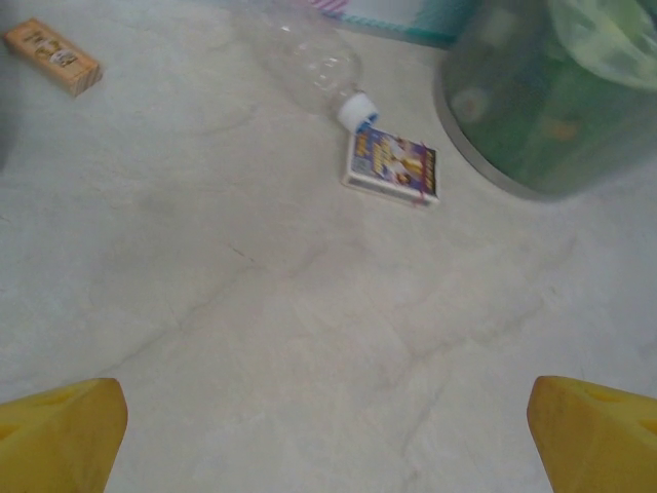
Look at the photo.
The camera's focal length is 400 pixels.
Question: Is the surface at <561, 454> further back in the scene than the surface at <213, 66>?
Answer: No

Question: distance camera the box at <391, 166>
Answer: 35.2 cm

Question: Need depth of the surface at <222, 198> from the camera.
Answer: 31.0 cm

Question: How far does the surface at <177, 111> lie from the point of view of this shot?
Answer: 32.6 cm

